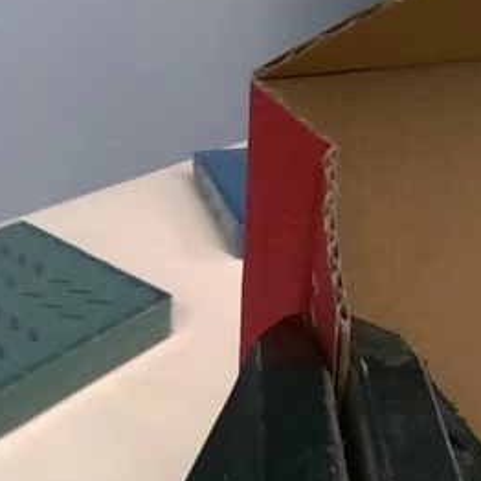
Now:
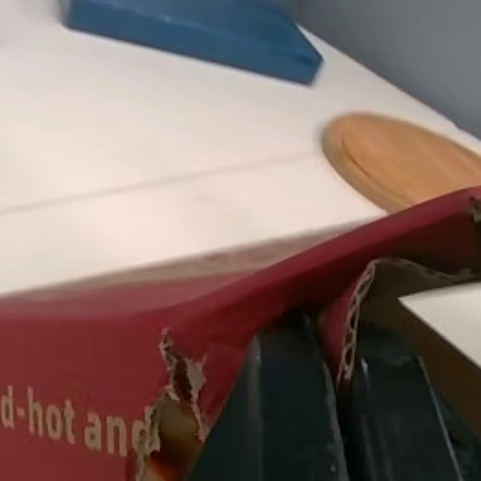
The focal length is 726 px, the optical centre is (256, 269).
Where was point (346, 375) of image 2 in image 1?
on the gripper
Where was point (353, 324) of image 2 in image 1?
on the gripper
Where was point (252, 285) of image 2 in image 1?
on the gripper
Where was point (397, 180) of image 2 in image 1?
out of view
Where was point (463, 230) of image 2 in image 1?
on the gripper
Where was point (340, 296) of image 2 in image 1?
on the gripper
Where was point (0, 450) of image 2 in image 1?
out of view
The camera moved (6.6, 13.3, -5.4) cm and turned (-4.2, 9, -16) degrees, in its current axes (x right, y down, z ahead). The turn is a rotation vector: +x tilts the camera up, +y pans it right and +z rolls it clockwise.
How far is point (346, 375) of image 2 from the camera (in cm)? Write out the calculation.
In image 1: it moves with the camera, so can't triangulate
Depth by eye ≈ 7.5 cm
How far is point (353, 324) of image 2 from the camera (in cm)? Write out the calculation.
In image 1: it moves with the camera, so can't triangulate
Depth by eye ≈ 7.9 cm
